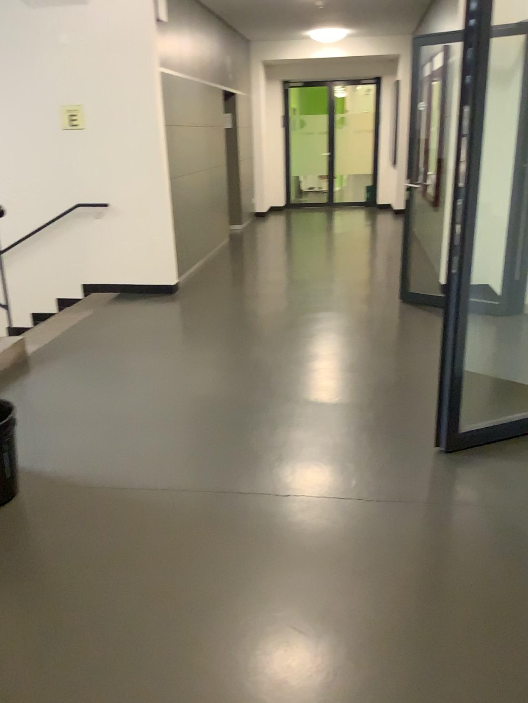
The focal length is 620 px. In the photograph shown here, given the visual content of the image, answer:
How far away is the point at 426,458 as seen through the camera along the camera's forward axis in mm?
3004

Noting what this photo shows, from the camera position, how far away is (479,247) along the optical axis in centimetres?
353

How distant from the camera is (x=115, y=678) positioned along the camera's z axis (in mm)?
1833

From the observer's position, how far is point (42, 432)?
11.2 ft

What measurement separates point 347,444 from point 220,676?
1517 mm

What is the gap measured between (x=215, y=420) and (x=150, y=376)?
85 cm

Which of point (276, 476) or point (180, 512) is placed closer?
point (180, 512)

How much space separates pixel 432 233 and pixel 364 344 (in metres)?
0.95

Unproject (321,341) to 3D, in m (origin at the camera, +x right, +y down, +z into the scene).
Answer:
(0.43, -0.07, 4.69)

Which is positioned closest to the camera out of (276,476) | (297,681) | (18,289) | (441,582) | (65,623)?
(297,681)

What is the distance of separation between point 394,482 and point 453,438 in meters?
0.43

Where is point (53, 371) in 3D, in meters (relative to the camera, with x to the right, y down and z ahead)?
(-1.44, 0.13, 4.28)

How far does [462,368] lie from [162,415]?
1.80 m

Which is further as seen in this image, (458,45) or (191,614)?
(458,45)

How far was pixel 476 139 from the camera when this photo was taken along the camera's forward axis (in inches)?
99.7

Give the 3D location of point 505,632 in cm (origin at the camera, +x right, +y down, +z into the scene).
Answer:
(76, 88, 196)

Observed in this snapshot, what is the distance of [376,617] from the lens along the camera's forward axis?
2.03m

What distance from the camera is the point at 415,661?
73.2 inches

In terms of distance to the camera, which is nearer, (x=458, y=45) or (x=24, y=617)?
(x=24, y=617)

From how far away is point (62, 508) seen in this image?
2680mm

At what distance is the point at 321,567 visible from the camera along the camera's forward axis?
2275 mm

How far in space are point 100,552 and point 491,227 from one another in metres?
2.62

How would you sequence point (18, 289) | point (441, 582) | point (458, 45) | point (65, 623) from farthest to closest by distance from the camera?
1. point (18, 289)
2. point (458, 45)
3. point (441, 582)
4. point (65, 623)
